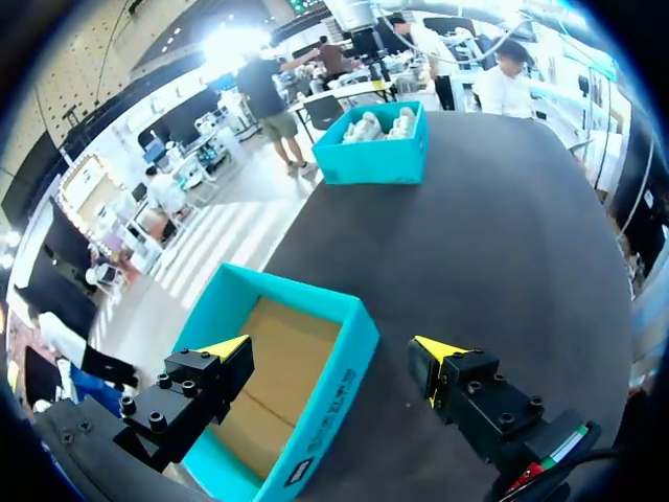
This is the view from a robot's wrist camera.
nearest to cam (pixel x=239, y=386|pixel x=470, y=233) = pixel x=239, y=386
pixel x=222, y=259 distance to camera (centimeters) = 207
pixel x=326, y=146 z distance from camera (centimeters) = 56
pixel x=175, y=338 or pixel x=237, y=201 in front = pixel x=175, y=338
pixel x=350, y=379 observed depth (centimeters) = 27
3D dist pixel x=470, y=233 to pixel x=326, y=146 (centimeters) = 43
